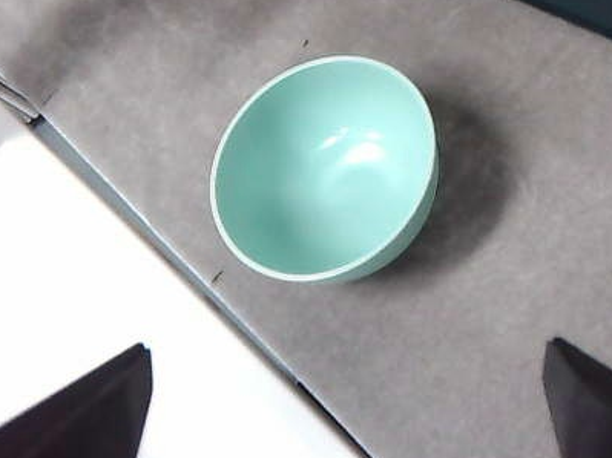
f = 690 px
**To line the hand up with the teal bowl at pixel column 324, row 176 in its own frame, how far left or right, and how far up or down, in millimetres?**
The sideways and vertical offset from the gripper's axis to the teal bowl at pixel column 324, row 176 is 14 millimetres left and 59 millimetres down.

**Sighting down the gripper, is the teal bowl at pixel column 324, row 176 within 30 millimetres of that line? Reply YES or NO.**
NO.

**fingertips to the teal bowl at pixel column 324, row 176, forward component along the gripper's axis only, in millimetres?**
Counting only the direction the gripper points, the teal bowl at pixel column 324, row 176 is ahead of the jaw tips by 265 millimetres.

